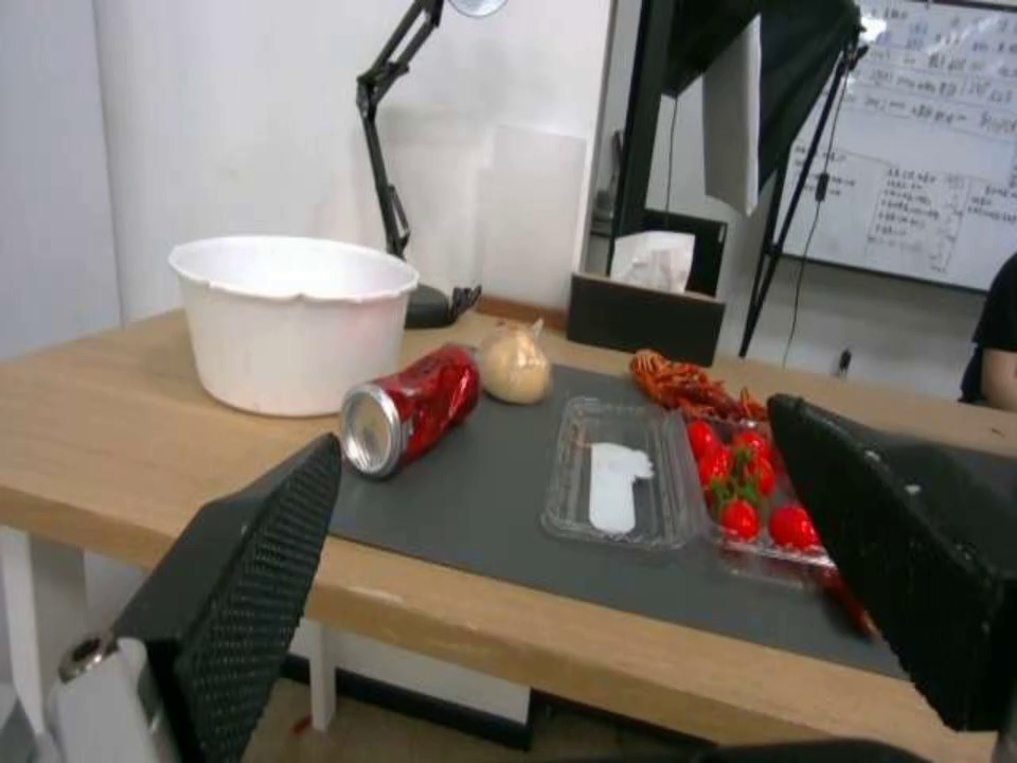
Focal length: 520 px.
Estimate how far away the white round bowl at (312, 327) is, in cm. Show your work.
True span ~ 18.5 cm
Edge pixels: (188, 322), (402, 331)
Apparent span = sqrt((402 - 188)**2 + (331 - 322)**2) = 214 px
Distance from the camera = focal length * true span / apparent span = 520 * 18.5 / 214 = 45.0 cm
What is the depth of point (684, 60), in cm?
124.2
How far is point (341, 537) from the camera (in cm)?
33.6
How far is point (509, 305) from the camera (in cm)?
87.9
